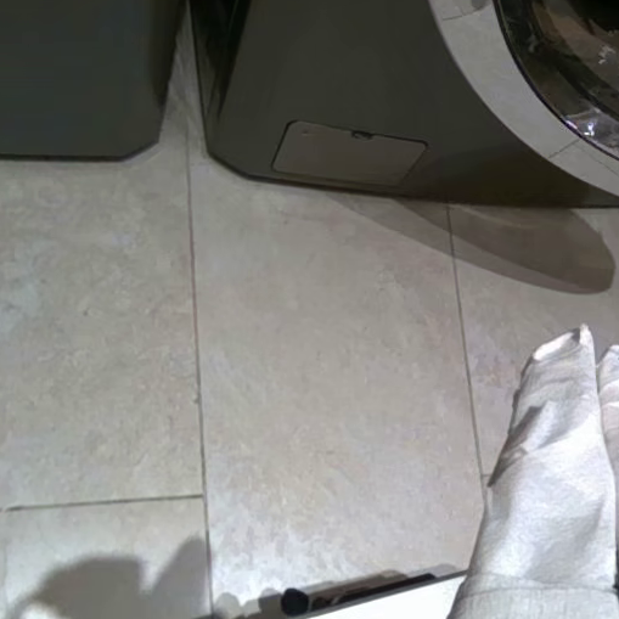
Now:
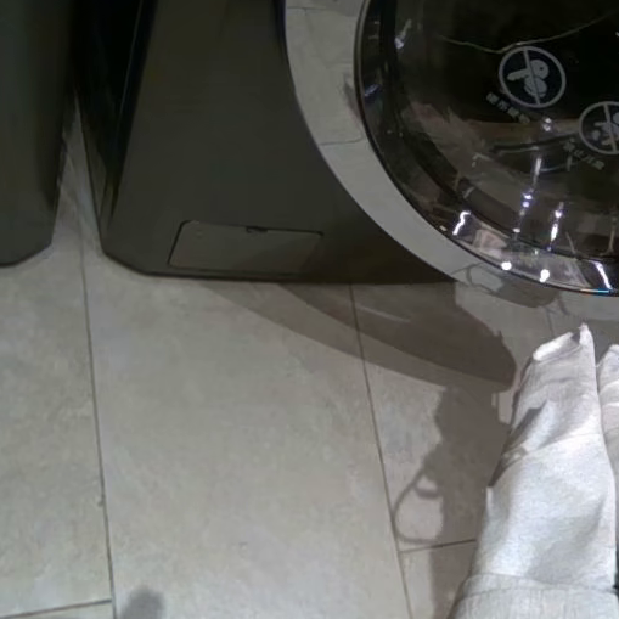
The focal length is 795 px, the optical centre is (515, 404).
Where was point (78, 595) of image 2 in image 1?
[172, 487]
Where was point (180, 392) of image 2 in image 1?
[276, 298]
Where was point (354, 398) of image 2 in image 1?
[445, 318]
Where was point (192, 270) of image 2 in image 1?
[294, 176]
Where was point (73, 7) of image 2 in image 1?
out of view
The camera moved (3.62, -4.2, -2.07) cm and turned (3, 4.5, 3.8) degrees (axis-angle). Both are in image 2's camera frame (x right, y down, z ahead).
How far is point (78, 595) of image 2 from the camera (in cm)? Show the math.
Match in image 1: (172, 487)
Lens distortion: small
With the camera's turn undone = (172, 487) rotated by (-3, -4.5, -3.8) degrees = (100, 559)
Disparity in y = 559 - 595 = -36 px
Pixels from centre = 559 - 404 = 155 px
Depth = (focal length · move down - pixels from centre · move ahead) / disparity = (795 · (-4.2) - 155 · (-2.07)) / (-36) = (-3339 - (-320.85)) / (-36) = -3018.15 / (-36) = 83.8 cm
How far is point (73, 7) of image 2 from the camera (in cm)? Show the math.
Match in image 1: out of view, so can't triangulate
Depth ≈ 64.4 cm
